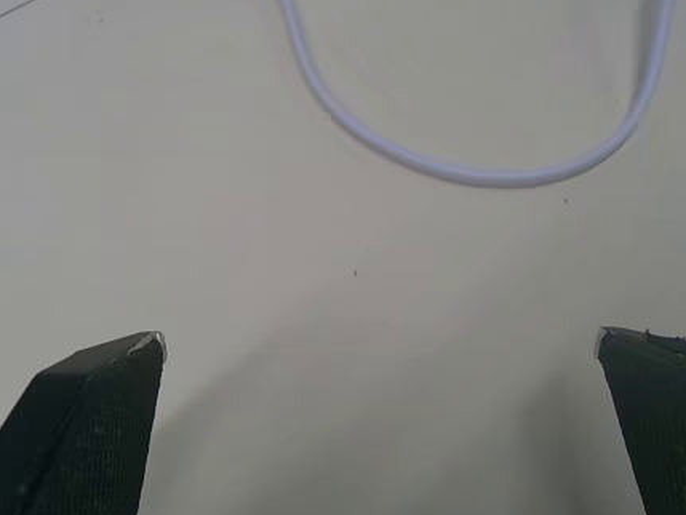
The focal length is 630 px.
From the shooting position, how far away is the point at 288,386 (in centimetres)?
13.8

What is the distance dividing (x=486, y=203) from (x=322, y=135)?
0.052 meters

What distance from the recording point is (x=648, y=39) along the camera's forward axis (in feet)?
0.630

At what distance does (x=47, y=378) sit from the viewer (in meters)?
0.073

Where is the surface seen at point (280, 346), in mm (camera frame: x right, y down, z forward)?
(-14, 21, 144)

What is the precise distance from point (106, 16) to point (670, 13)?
0.191 metres

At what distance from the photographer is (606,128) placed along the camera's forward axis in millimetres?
174

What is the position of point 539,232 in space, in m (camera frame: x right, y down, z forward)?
(0.048, -0.006, 0.154)

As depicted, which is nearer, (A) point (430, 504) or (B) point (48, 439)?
(B) point (48, 439)

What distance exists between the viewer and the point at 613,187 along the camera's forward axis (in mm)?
162

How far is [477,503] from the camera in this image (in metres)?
0.117

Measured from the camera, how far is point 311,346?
0.143m

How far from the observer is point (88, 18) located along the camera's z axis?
0.236 meters

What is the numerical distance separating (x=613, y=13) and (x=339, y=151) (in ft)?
0.323

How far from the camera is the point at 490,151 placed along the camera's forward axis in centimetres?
17.3

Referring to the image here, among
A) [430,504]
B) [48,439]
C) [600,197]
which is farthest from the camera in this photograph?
[600,197]

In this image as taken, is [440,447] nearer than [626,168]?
Yes

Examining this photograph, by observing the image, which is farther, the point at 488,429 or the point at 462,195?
the point at 462,195

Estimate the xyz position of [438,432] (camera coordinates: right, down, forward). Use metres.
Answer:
(0.019, 0.036, 0.126)

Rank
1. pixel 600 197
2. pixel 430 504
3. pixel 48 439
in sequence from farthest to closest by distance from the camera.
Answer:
pixel 600 197
pixel 430 504
pixel 48 439

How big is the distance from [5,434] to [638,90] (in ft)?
0.585

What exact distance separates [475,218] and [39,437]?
0.393 ft
